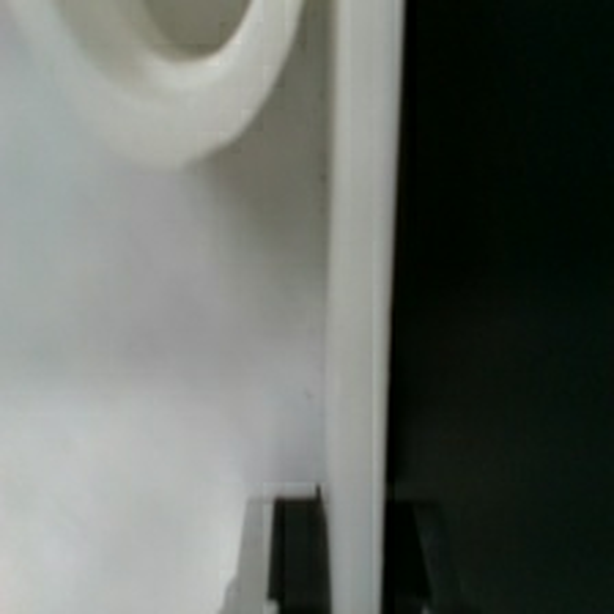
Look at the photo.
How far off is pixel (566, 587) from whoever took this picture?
Around 10.6 centimeters

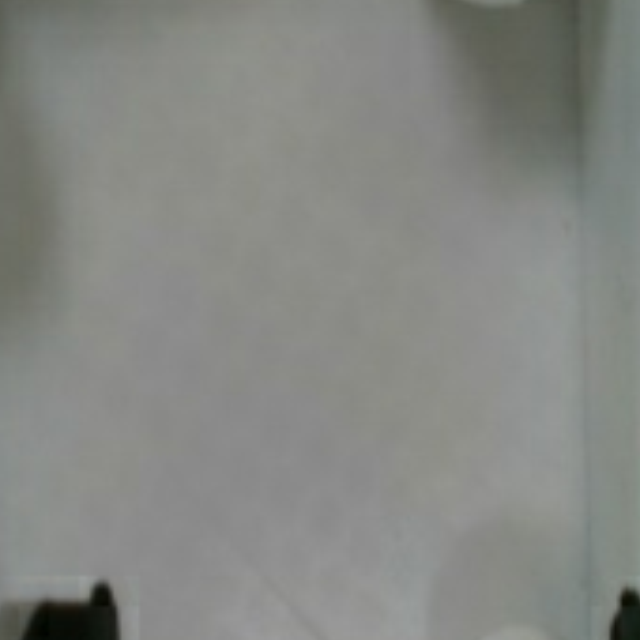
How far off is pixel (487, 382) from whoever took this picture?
Around 13.3 centimeters

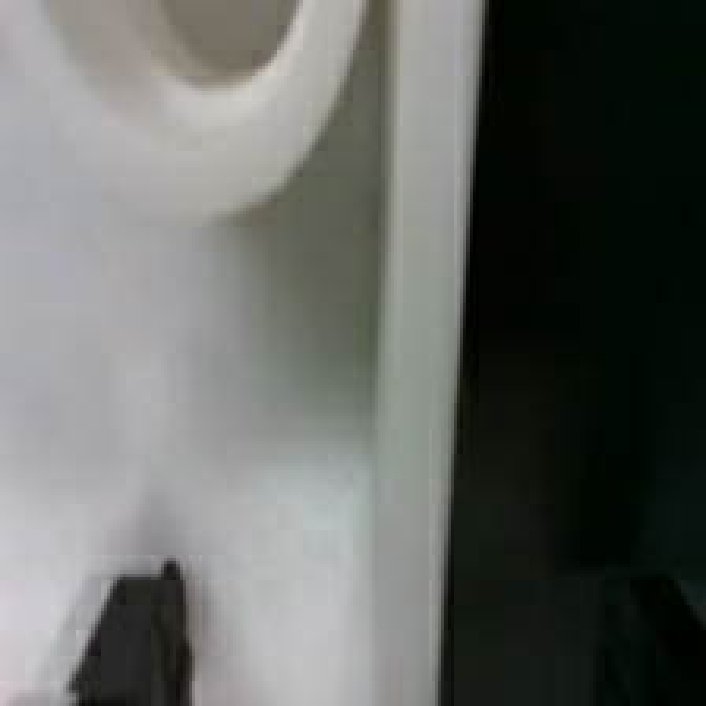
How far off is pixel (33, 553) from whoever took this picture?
Around 8.4 centimeters

